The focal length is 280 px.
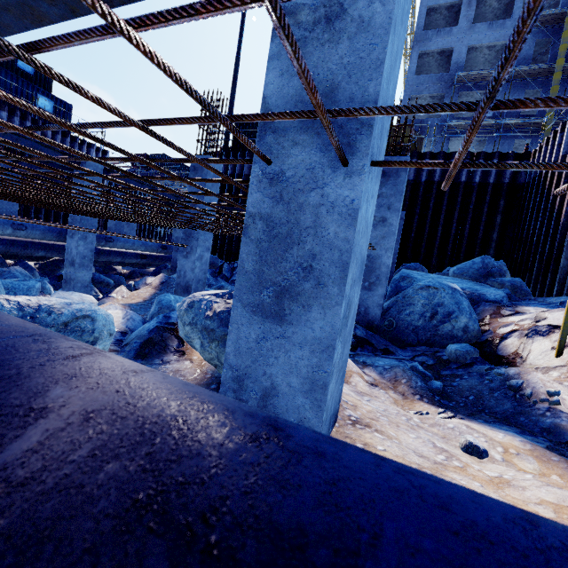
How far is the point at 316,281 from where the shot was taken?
1408 mm

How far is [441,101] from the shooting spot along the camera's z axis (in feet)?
91.4

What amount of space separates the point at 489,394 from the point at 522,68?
30.6m

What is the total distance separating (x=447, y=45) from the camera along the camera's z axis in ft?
84.4

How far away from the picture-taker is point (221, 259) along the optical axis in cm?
1543

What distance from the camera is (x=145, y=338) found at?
323 cm

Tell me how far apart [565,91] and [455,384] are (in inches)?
1252

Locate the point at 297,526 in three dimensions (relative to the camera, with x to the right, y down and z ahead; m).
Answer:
(0.02, 0.28, 0.32)

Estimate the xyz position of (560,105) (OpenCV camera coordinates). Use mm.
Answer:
(748, -484, 768)

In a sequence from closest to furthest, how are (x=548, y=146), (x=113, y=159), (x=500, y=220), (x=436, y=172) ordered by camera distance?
(x=113, y=159), (x=548, y=146), (x=500, y=220), (x=436, y=172)

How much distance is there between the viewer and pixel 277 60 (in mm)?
1474

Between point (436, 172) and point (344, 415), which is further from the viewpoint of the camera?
point (436, 172)

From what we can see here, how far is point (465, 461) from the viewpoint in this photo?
83.9 inches

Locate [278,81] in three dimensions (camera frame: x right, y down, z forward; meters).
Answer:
(-0.03, -1.05, 1.47)

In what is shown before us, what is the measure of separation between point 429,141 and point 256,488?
34209 millimetres

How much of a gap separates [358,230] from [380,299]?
4.95 m

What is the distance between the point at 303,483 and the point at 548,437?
13.1ft

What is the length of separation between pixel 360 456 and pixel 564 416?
4139 millimetres

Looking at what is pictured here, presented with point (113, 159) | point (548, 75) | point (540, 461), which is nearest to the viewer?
point (113, 159)

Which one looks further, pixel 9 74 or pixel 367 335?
pixel 9 74

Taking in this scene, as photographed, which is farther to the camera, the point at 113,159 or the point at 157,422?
the point at 113,159

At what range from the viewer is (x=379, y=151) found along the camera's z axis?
1.60 m

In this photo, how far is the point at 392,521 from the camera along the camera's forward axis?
1.11 feet
